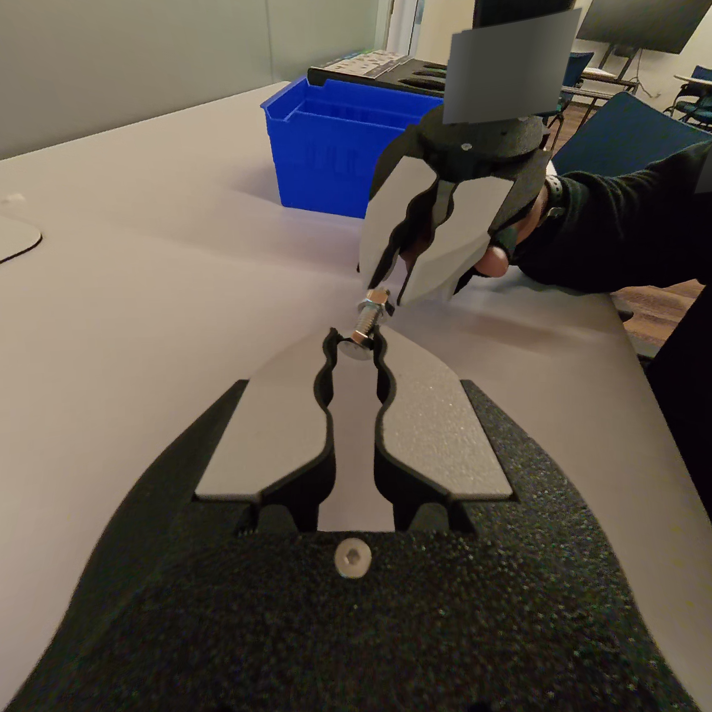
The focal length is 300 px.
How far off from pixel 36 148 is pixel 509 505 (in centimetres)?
67.4

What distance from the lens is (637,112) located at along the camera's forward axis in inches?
25.75

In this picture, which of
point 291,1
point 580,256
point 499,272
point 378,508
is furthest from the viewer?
point 291,1

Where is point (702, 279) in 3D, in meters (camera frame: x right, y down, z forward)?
(0.346, -0.077, 0.299)

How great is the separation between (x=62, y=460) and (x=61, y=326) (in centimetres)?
11.3

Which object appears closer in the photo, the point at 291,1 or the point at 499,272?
the point at 499,272

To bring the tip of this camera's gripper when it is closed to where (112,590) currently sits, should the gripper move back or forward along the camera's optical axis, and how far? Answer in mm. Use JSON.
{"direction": "back", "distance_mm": 95}

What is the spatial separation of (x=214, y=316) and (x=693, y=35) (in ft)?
23.81

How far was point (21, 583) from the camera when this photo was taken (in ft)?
0.42

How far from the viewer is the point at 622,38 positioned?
4.16 meters

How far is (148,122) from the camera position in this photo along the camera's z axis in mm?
529

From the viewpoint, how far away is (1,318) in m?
0.22

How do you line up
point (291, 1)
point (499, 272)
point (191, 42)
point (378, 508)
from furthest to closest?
point (291, 1)
point (191, 42)
point (499, 272)
point (378, 508)

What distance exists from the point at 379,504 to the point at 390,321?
15.2 centimetres

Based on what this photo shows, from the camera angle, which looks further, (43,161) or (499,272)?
(43,161)

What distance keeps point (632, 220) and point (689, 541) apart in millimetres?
274

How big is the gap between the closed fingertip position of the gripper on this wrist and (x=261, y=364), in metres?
0.10

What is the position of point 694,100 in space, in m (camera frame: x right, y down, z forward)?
(4.208, -3.180, 3.715)

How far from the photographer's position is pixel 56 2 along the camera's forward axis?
1.276ft

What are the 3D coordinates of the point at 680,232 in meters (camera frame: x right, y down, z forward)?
(0.305, -0.116, 0.280)

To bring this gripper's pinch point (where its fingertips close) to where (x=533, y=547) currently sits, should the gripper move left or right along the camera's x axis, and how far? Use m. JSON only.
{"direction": "right", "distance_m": 0.033}

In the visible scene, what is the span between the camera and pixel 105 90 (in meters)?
0.47

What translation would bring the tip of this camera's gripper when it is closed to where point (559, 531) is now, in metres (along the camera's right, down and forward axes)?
(0.039, 0.044, -0.086)

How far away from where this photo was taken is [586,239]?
286mm

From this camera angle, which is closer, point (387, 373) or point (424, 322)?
point (387, 373)

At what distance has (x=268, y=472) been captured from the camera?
6.8cm

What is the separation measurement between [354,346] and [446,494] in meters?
0.08
